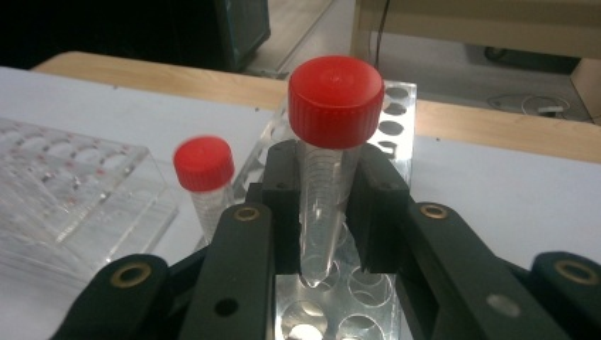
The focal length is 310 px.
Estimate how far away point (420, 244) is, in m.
0.067
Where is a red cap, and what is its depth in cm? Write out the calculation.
Position in the image: (336, 84)
Edges: (289, 102), (382, 102)
Size in pixels = 382 − 289 = 93 px
Actual size ≈ 1.9 cm
Depth = focal length × actual size ÷ size in pixels = 310 × 1.9 ÷ 93 = 6.3 cm
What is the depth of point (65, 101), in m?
0.379
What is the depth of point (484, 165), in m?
0.292
